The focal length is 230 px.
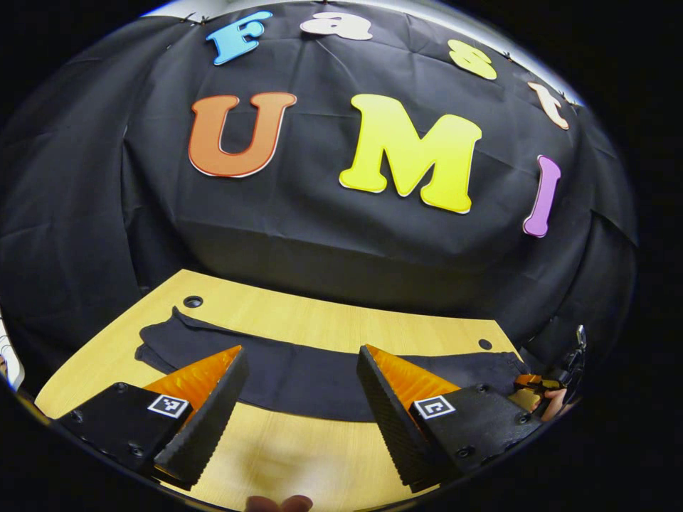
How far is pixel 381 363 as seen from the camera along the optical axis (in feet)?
0.39

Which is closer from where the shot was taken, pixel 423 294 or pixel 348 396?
pixel 348 396

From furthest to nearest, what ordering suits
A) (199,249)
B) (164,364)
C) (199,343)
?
(199,249), (199,343), (164,364)

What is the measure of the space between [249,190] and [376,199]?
0.34 m

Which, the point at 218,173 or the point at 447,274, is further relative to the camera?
the point at 447,274

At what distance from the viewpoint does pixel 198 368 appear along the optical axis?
0.306 ft

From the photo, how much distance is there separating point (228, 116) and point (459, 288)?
2.973 ft

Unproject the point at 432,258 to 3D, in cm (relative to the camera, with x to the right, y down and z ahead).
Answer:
(25.9, 0.7, 60.7)

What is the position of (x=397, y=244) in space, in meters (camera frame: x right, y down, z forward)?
(0.151, -0.034, 0.600)

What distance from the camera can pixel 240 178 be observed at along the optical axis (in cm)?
53.6

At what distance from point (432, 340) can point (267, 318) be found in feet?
1.41

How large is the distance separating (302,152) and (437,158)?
0.36 m

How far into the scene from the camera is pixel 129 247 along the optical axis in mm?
545

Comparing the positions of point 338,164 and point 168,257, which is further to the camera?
point 168,257

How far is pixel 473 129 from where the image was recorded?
48.6cm

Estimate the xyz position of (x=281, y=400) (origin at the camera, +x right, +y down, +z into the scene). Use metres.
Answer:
(-0.085, 0.260, 0.282)

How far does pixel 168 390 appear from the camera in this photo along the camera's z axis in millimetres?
65

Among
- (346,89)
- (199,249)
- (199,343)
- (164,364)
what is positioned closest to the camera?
(164,364)

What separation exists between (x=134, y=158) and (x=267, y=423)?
2.963 feet

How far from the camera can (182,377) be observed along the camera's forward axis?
8.0cm

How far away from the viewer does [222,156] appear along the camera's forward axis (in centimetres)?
51.2

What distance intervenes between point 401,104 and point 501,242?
0.54 m

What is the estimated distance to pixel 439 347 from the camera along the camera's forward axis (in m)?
0.50
